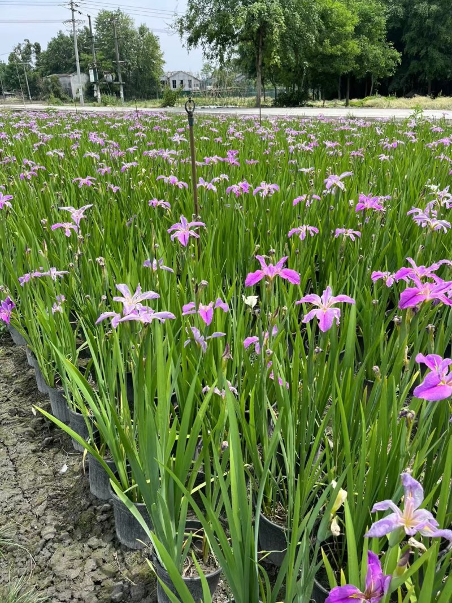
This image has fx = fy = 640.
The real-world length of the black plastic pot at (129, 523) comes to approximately 0.18 meters.
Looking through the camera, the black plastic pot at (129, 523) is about 1.61 meters away.
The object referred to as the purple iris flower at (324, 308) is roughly 0.13 meters long.
